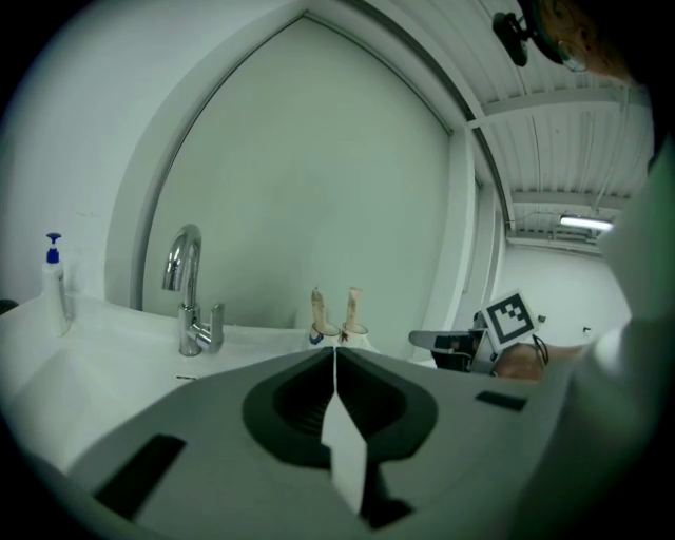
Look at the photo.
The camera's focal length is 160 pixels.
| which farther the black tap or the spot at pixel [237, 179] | can't see any black tap |
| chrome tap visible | 1 |
